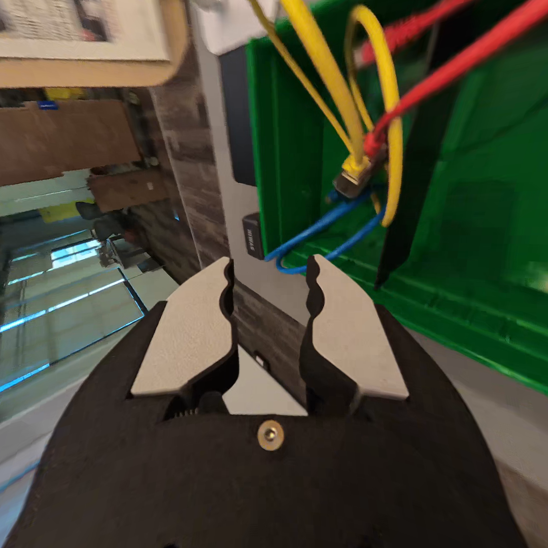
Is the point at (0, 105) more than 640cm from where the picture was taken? Nope
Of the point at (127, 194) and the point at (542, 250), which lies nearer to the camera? The point at (542, 250)
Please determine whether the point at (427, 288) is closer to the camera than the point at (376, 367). Nope
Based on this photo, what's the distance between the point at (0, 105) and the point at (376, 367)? 472.2cm
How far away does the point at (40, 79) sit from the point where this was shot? 20.2cm
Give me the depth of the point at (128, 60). 21.2cm
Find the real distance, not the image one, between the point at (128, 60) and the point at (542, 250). 39.5cm
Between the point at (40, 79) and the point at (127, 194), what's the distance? 300.2cm
